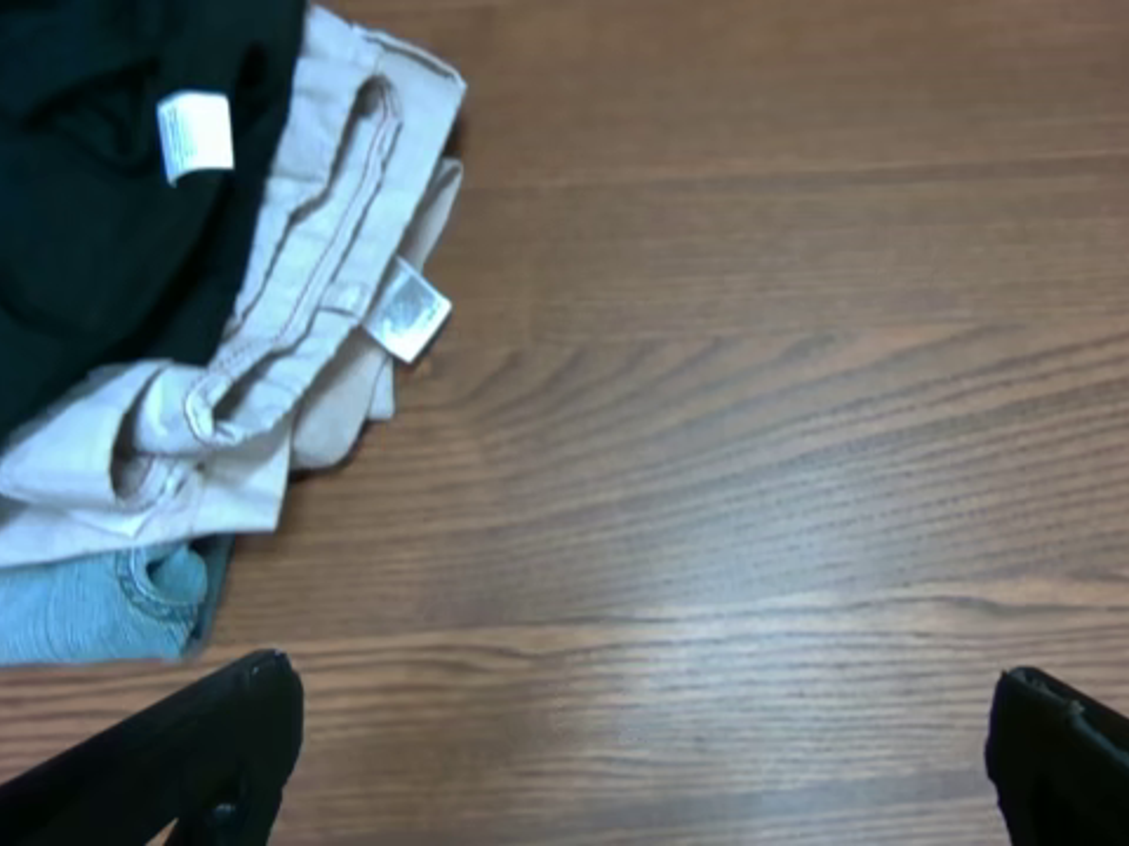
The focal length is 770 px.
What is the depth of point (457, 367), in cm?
34.6
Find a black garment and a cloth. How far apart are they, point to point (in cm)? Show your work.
Black garment: pixel (71, 259), depth ≈ 25.1 cm
Cloth: pixel (114, 607), depth ≈ 26.4 cm
Offset across the image ≈ 11.9 cm
Depth offset = 26.4 - 25.1 = 1.3 cm
Straight-line distance = √(offset across the image² + depth offset²) = √(11.9² + 1.3²) = 12.0 cm
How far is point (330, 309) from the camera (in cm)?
29.6
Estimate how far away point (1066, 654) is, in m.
0.316
